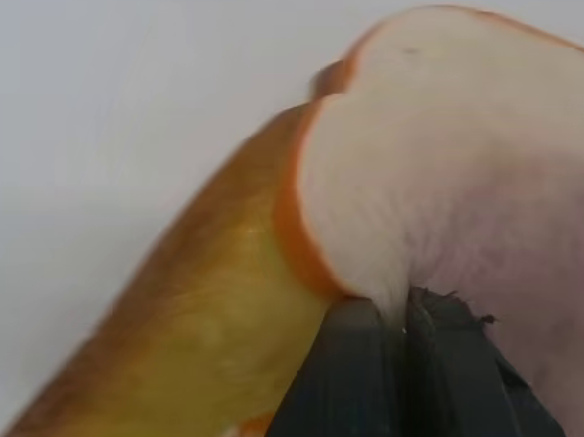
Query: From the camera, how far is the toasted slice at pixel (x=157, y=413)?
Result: about 86 mm
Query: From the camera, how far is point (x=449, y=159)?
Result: about 107 mm
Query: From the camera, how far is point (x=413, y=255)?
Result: about 96 mm
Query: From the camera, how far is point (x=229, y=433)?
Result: about 85 mm
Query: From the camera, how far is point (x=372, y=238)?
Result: about 95 mm
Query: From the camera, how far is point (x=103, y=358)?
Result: about 95 mm
